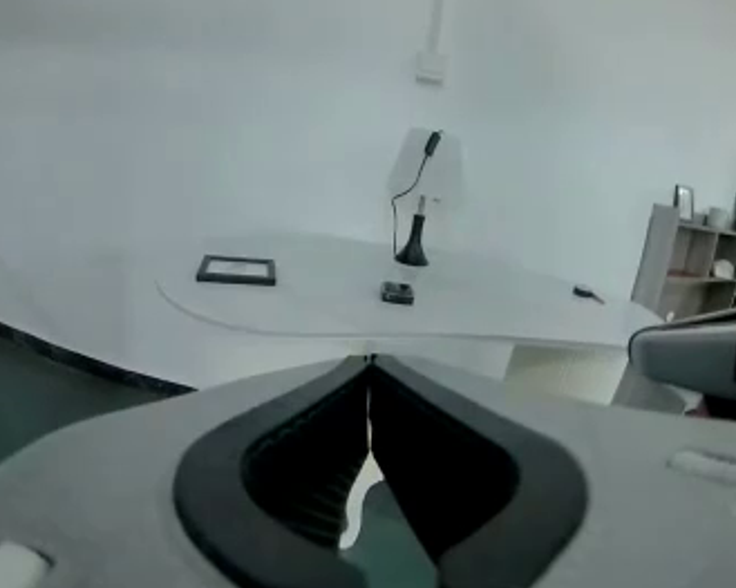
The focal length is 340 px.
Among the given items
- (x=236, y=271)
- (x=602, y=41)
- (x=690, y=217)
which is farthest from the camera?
(x=690, y=217)

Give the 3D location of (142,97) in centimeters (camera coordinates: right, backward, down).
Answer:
(-76.6, -86.4, -60.1)

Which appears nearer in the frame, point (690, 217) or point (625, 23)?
point (625, 23)

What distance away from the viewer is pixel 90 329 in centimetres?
118.0

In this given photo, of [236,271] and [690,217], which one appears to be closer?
[236,271]

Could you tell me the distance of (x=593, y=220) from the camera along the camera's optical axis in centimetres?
112.4

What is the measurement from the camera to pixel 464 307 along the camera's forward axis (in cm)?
71.6

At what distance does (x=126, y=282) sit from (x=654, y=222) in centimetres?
207.4

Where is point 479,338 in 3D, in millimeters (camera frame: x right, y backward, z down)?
(203, -621, 87)

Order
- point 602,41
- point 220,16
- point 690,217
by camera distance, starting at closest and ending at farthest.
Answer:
point 220,16 → point 602,41 → point 690,217

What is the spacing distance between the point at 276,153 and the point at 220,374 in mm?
848

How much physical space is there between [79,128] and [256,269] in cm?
94.6

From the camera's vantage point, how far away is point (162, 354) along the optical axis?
4.026 feet

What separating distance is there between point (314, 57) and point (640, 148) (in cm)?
129.4

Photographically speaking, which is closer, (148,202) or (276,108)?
(276,108)

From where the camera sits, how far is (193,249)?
76.3cm

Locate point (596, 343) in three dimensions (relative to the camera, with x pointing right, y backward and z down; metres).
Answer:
(0.452, -0.624, 0.121)

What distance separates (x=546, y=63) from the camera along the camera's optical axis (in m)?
0.89

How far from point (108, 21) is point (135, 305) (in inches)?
40.78

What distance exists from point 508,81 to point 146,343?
1.62 metres

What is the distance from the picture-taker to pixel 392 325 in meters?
0.61

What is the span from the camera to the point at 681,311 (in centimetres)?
124.2

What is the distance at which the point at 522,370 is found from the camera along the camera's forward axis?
0.86 meters
